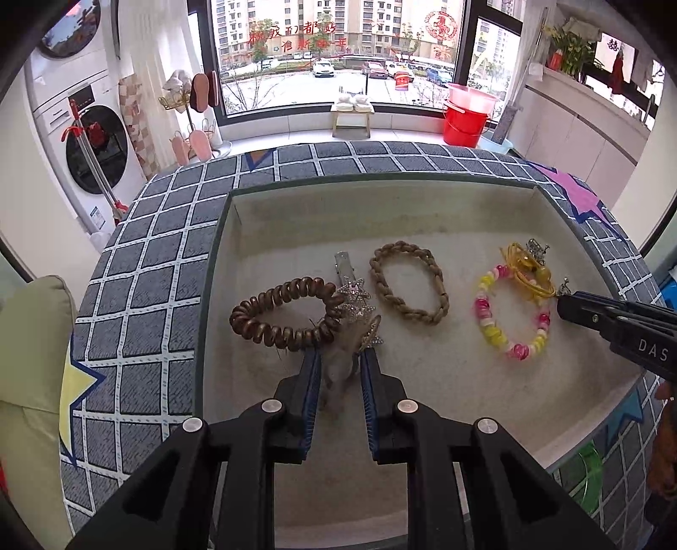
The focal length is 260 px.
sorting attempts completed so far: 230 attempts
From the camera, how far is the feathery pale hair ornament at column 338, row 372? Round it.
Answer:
~13 centimeters.
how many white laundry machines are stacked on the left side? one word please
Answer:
two
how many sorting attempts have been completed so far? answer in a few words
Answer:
230 attempts
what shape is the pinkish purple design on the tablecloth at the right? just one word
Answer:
star
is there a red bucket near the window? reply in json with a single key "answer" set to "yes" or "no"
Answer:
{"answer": "yes"}
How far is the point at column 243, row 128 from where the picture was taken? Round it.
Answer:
~150 centimeters.
